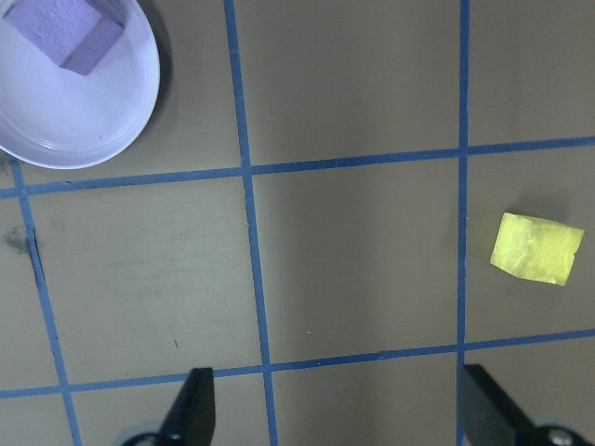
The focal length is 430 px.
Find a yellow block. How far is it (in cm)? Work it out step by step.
Position in the image: (535, 248)
Edges: (528, 279), (544, 219)
Size in pixels = sqrt((544 - 528)**2 + (279 - 219)**2) = 62 px
Physical size ~ 6.4 cm
Depth = focal length * physical size / size in pixels = 430 * 6.4 / 62 = 44.4 cm
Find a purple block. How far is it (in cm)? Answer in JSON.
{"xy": [75, 32], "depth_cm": 37.2}
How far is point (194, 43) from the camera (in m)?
0.43
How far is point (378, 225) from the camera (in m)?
0.49
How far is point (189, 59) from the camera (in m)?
0.44
